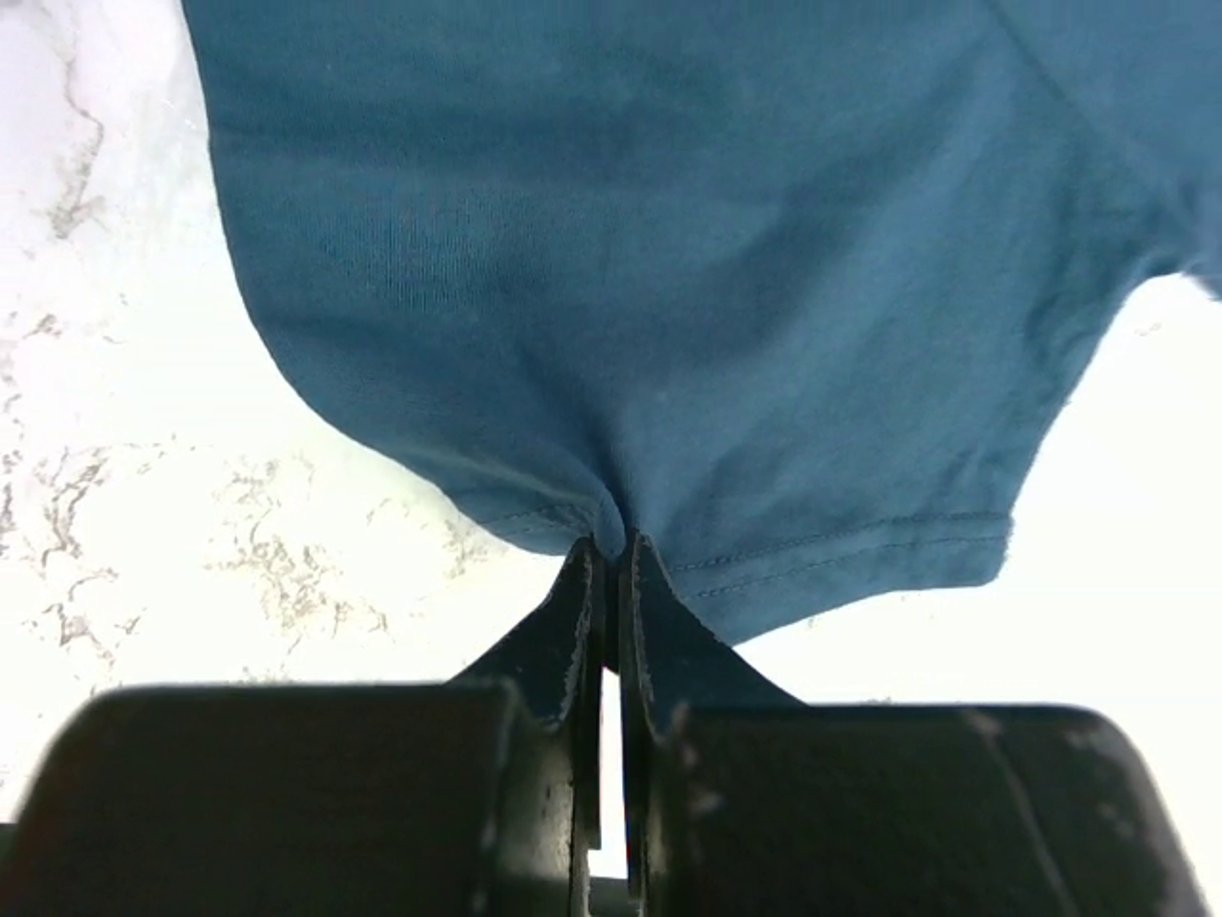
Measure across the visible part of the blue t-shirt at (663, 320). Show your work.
Physical size ≈ 19.1 cm
Endpoints: (254, 320), (1110, 320)
Apparent size = 1110 − 254 = 856 px
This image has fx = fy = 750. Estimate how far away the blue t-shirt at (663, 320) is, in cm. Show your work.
Depth = focal length × physical size / apparent size = 750 × 19.1 / 856 = 16.7 cm
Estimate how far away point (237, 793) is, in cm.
3.1
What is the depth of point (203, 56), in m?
0.123
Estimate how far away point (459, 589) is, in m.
0.174
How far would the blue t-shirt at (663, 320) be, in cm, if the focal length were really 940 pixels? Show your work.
Depth = focal length × physical size / apparent size = 940 × 19.1 / 856 = 21.0 cm
